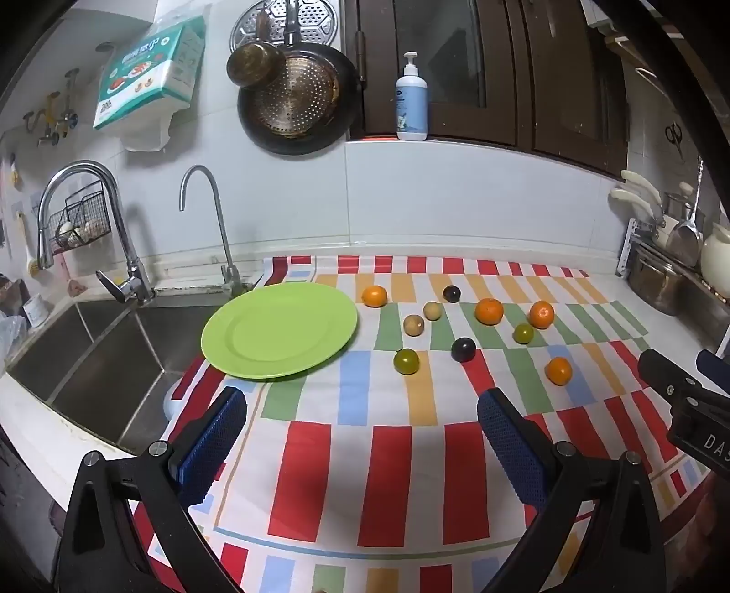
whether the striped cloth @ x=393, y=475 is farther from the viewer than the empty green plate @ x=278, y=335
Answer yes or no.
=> No.
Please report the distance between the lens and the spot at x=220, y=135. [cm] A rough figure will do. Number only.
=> 43
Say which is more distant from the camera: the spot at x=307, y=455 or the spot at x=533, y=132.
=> spot at x=533, y=132
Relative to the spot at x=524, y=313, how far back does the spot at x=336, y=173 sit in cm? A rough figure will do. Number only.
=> 8
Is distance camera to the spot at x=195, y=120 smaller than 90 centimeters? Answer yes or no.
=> Yes.
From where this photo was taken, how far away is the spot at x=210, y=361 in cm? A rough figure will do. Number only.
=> 30
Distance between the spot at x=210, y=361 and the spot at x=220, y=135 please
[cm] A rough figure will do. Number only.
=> 44
